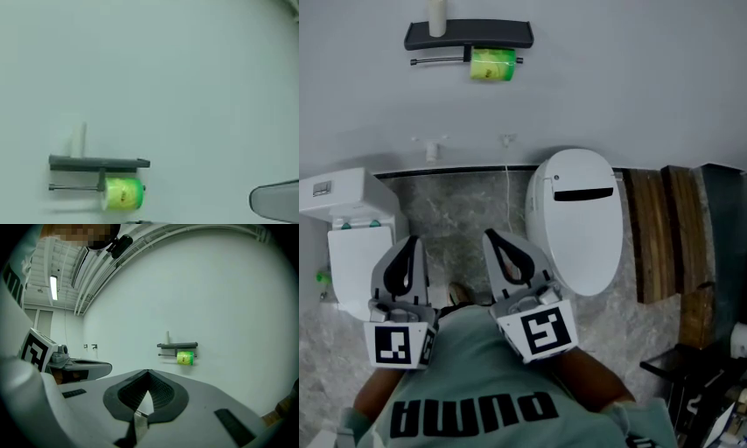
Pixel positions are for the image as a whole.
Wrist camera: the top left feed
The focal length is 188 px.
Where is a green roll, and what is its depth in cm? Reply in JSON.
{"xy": [122, 194], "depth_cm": 49.4}
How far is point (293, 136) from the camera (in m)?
1.199
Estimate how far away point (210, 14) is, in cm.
92.7
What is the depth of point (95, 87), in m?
0.612
